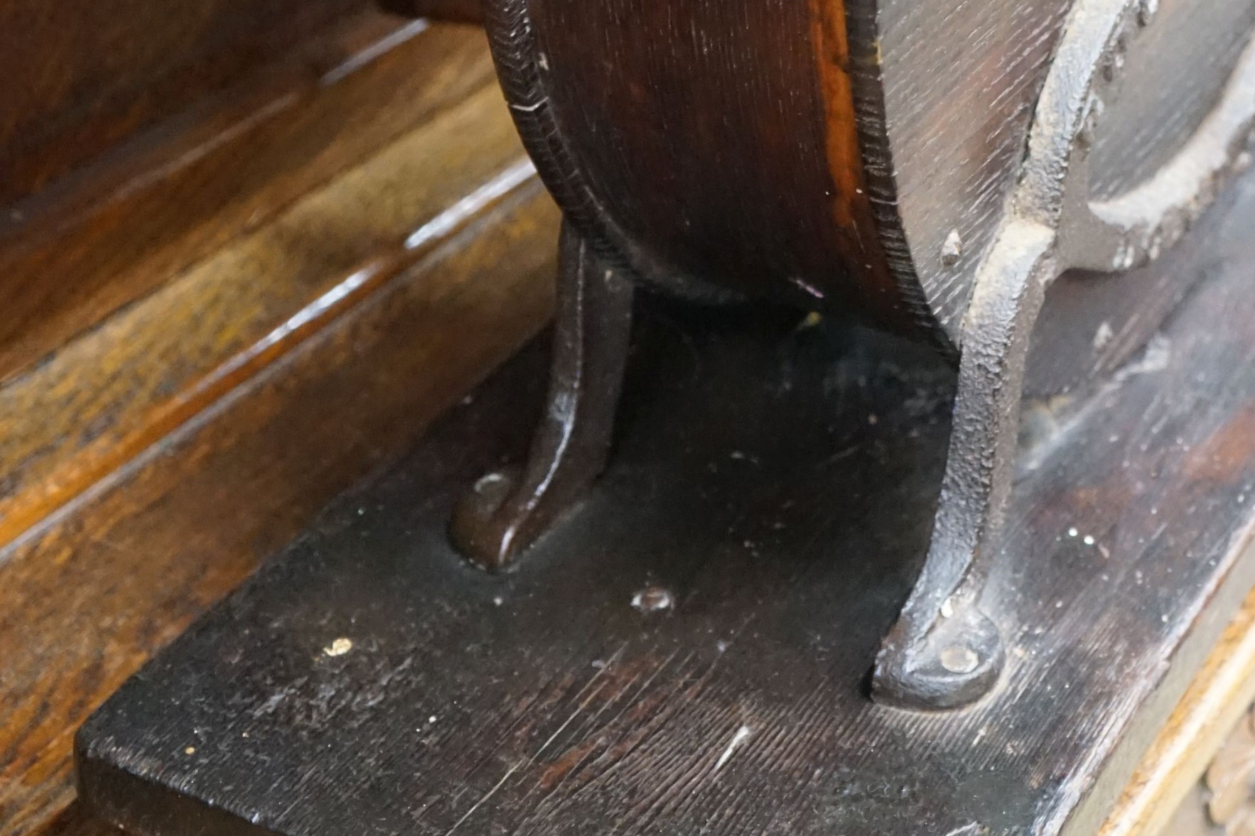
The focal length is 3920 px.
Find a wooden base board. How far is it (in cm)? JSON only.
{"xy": [763, 607], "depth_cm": 110.7}
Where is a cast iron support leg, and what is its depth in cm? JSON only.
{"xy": [970, 488], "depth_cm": 108.3}
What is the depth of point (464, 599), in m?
1.106
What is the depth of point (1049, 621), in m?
1.106
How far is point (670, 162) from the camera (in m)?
1.057
